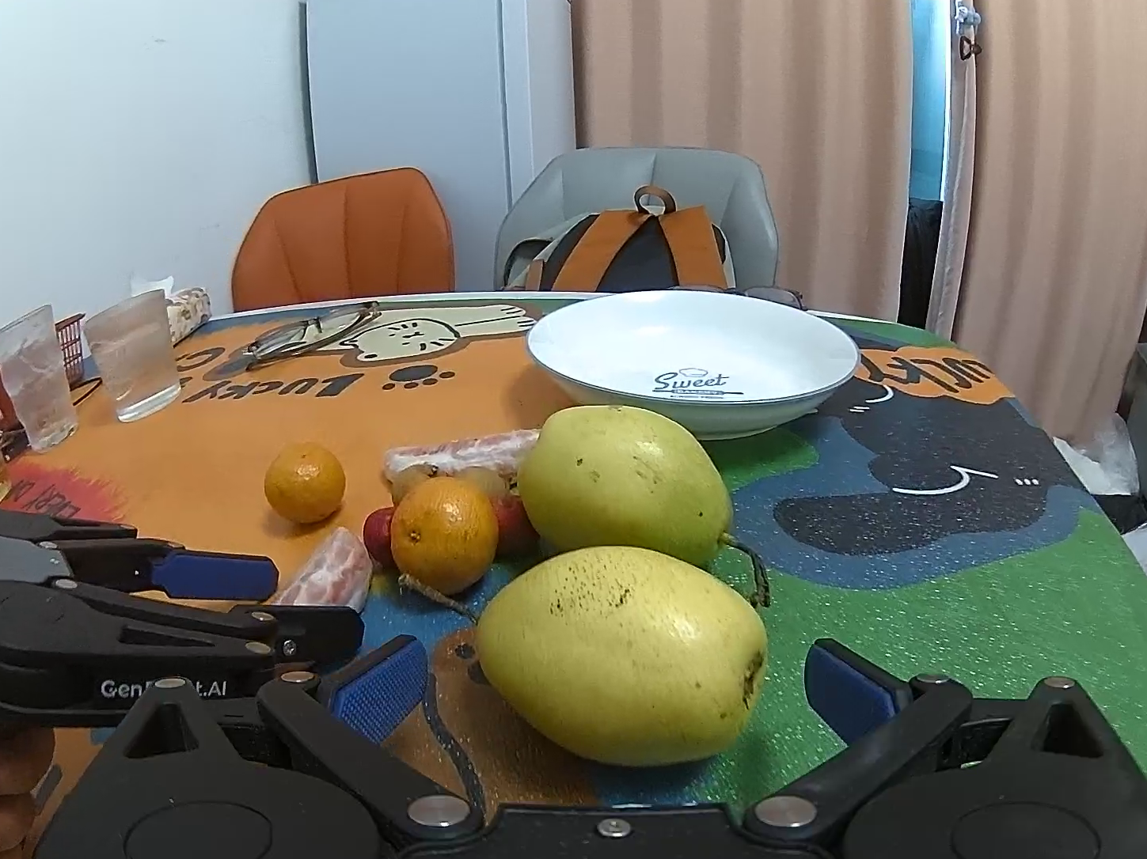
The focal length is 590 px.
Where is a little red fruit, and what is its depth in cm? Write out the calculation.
Location: (379, 521)
Endpoints: (376, 562), (379, 508)
Size in the image = √((379 - 376)² + (562 - 508)²) = 54 px
True size ≈ 2.1 cm
Depth = focal length × true size / size in the image = 590 × 2.1 / 54 = 22.9 cm
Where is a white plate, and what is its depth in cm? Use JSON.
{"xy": [722, 364], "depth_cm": 38.1}
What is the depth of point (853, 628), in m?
0.197
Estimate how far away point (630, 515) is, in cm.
19.4
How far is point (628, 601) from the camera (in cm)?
13.5
